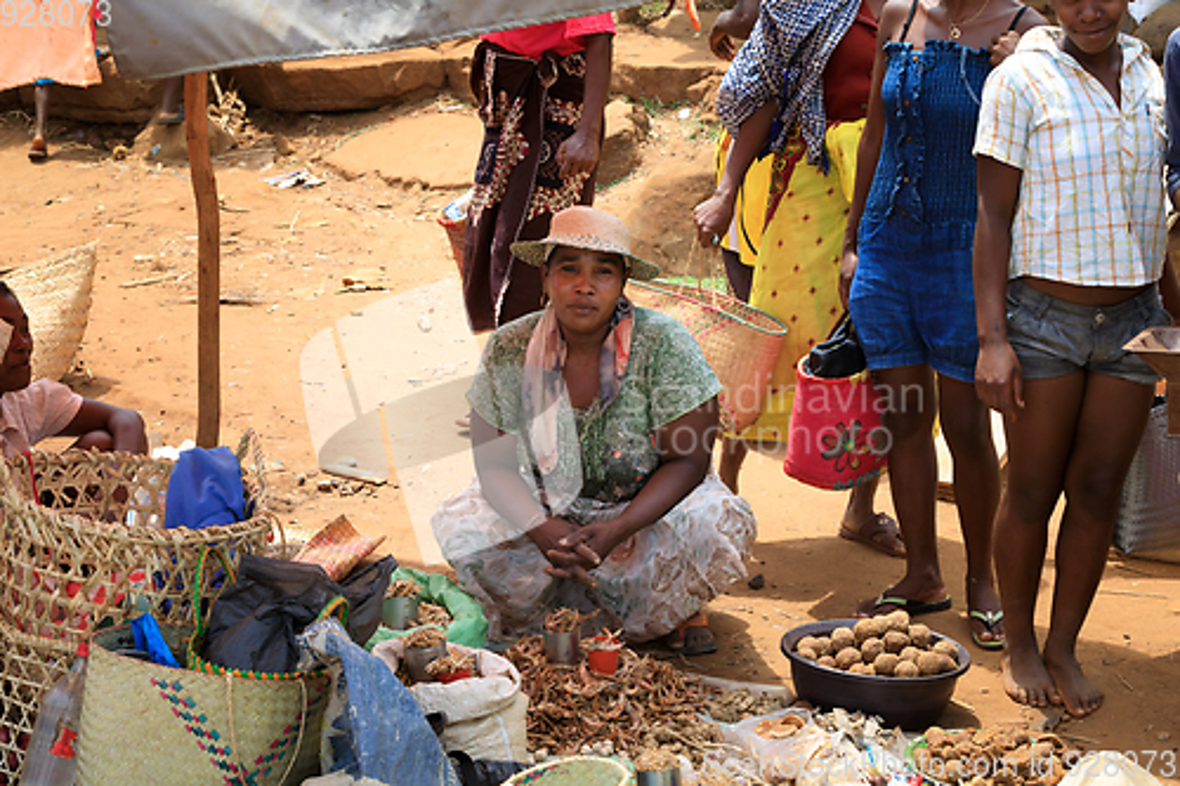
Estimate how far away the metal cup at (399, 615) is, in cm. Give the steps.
Endpoints: (381, 613), (417, 613)
True span ≈ 11.0 cm
Span in the image = 417 − 381 = 36 px
Focal length ≈ 1110 px
Depth = focal length × true span ÷ span in the image = 1110 × 11.0 ÷ 36 = 339.2 cm
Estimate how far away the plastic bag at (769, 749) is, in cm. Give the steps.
Endpoints: (734, 723), (793, 779)
True span ≈ 20.6 cm
Span in the image = √((793 − 734)² + (779 − 723)²) = 81 px
Depth = focal length × true span ÷ span in the image = 1110 × 20.6 ÷ 81 = 282.3 cm
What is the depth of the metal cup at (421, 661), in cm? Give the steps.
Endpoints: (403, 652), (447, 652)
True span ≈ 11.4 cm
Span in the image = 447 − 403 = 44 px
Depth = focal length × true span ÷ span in the image = 1110 × 11.4 ÷ 44 = 287.6 cm
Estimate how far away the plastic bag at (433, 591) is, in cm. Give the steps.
Endpoints: (364, 645), (485, 645)
True span ≈ 37.3 cm
Span in the image = 485 − 364 = 121 px
Depth = focal length × true span ÷ span in the image = 1110 × 37.3 ÷ 121 = 342.2 cm
